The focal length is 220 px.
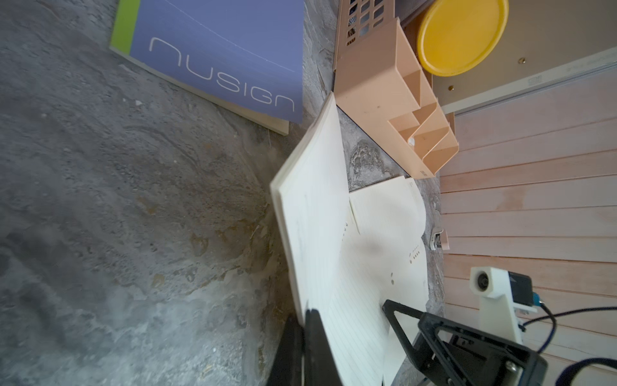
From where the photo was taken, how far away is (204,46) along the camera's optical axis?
0.180 m

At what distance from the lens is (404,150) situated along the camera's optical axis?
39.2cm

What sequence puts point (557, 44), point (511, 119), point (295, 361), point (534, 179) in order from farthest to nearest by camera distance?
point (511, 119) > point (534, 179) > point (557, 44) > point (295, 361)

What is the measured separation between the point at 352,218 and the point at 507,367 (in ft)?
0.622

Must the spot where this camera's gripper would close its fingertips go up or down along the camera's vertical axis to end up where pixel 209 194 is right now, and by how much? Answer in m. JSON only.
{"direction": "up", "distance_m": 0.053}

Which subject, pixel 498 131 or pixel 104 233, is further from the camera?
pixel 498 131

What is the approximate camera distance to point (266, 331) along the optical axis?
19.9 cm

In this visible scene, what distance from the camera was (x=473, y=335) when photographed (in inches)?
7.60

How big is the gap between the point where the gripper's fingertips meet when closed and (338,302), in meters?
0.176

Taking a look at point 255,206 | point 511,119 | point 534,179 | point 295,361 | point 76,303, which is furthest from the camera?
point 511,119

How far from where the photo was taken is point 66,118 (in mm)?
123

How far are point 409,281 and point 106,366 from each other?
437mm

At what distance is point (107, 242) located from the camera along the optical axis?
13.0 centimetres

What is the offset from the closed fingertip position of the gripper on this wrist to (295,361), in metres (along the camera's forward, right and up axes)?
(-0.028, -0.002, 0.003)

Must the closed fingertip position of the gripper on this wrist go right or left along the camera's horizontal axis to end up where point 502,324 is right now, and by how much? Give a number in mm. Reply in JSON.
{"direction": "right", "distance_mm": 208}

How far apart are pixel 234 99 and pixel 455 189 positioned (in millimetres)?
759

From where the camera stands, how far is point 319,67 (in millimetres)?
297

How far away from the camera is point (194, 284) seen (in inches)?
6.35

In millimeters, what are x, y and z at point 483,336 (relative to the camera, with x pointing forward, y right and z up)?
(188, 159, -114)

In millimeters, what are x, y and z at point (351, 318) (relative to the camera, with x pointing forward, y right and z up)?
(268, 60, -140)

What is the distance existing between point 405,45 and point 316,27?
0.400 ft

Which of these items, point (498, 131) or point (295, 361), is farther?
point (498, 131)

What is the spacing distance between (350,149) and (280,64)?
0.150m

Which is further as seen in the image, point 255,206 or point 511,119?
point 511,119

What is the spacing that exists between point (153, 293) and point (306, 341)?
0.122 metres

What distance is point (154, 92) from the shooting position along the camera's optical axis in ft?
0.507

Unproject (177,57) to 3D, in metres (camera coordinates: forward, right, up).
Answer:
(0.165, -0.096, 0.100)
